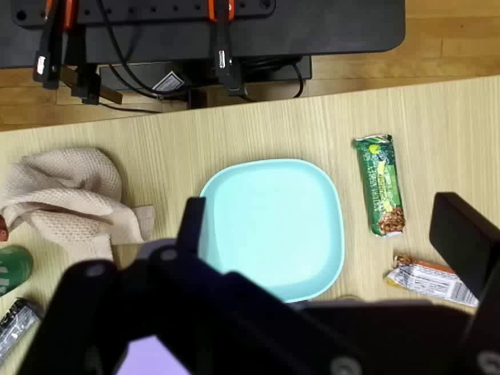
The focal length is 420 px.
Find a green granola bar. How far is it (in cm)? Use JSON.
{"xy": [376, 152], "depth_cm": 53.1}
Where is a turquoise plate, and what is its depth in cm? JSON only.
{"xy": [272, 238], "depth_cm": 56.2}
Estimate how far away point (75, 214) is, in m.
0.511
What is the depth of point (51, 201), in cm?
48.9
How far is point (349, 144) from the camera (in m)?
0.554
